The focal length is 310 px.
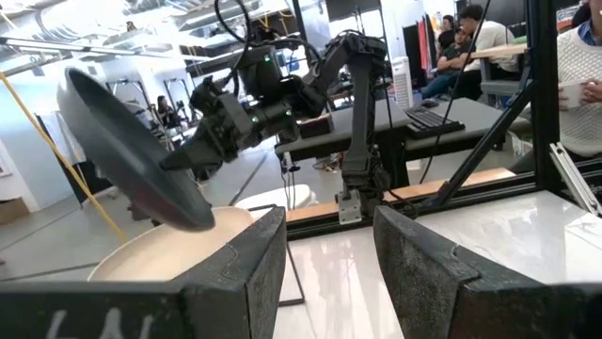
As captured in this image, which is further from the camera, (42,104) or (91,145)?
(42,104)

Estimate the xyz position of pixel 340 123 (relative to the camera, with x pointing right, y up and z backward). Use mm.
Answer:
(136, 176, -1107)

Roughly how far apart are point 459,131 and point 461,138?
36 millimetres

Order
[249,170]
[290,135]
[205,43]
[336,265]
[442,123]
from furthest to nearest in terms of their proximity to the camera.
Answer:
[205,43] > [249,170] > [442,123] > [336,265] > [290,135]

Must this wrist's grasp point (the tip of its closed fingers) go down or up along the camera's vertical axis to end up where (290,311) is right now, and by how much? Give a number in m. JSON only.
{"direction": "down", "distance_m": 0.207}

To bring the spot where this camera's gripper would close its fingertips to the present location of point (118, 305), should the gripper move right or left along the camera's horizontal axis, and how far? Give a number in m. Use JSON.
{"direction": "left", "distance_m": 0.031}

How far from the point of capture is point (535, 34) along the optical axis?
546 millimetres

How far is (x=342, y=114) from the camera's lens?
1219 millimetres

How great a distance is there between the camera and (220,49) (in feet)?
16.772

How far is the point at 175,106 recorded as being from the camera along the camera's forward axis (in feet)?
15.637

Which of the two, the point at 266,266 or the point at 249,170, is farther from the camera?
the point at 249,170

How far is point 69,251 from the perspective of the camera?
3186 mm

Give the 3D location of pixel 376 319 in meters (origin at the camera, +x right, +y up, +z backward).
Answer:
(0.105, -0.212, -0.436)

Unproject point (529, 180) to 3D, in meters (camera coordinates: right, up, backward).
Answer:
(0.496, -0.018, -0.663)

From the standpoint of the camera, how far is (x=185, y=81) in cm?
488.4

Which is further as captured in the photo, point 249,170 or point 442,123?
point 249,170

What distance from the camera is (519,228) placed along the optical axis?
0.545 m

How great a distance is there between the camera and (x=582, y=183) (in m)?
0.547

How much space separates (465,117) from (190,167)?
97.7 centimetres

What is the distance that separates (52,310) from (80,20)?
5.244 metres

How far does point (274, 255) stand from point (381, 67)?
61.9 centimetres

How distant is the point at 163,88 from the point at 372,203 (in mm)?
5009

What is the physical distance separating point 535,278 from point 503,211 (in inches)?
7.80

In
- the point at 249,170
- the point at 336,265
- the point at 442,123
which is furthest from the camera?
the point at 249,170

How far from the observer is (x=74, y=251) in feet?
10.326

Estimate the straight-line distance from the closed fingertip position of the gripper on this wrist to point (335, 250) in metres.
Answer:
0.541

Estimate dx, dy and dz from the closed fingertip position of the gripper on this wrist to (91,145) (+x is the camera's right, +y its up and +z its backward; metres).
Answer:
(-0.209, 0.044, -0.173)
